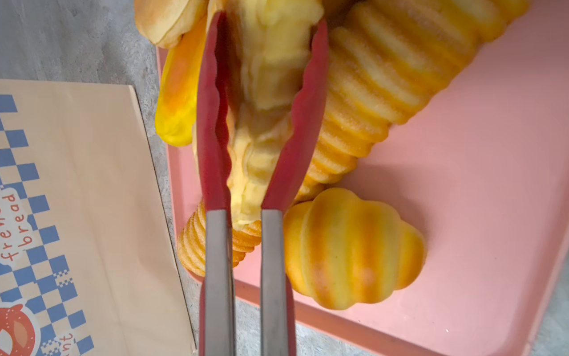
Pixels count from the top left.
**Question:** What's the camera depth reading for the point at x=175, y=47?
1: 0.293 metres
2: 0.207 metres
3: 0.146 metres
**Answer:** 2

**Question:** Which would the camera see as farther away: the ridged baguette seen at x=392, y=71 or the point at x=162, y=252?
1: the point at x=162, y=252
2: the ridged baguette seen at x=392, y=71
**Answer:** 1

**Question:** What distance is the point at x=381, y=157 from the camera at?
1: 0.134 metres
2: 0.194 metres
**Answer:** 2

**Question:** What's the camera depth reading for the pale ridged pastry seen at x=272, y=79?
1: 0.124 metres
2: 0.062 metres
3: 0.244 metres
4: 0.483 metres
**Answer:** 1

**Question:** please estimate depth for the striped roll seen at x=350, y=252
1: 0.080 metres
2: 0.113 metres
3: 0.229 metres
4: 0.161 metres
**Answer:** 4

